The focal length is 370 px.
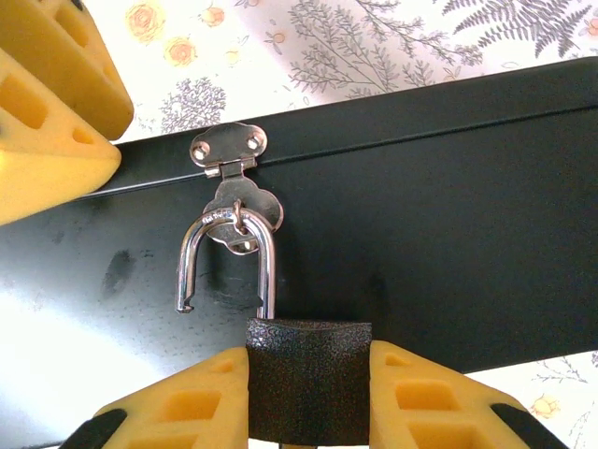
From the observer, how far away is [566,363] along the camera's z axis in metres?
0.272

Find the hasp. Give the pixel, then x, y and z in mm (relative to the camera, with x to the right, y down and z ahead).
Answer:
[229, 150], at (-21, -21, 104)

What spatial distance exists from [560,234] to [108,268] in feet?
0.433

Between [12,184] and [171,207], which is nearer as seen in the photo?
[12,184]

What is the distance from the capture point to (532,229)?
0.103 meters

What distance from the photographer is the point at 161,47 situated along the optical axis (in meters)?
0.297

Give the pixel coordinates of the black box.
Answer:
(448, 186)

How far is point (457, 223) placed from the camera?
4.08 inches

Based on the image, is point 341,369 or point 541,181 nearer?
point 341,369

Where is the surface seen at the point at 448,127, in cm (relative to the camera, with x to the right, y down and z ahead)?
(4.2, -2.7, 10.3)

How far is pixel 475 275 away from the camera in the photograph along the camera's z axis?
4.06 inches

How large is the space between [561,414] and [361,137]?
0.294m

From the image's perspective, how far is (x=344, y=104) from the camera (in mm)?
106

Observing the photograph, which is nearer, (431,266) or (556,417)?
(431,266)

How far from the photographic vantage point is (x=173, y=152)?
0.107 m

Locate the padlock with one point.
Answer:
(308, 374)

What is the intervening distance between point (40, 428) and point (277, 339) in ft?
0.284

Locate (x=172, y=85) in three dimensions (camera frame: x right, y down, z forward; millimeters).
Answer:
(-105, -113, 295)

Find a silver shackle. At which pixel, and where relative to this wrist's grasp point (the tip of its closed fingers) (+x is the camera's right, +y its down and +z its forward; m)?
[266,267], offset (-0.010, -0.024, 0.004)

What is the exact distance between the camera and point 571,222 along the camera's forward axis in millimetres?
102

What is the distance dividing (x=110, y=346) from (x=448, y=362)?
0.100 m
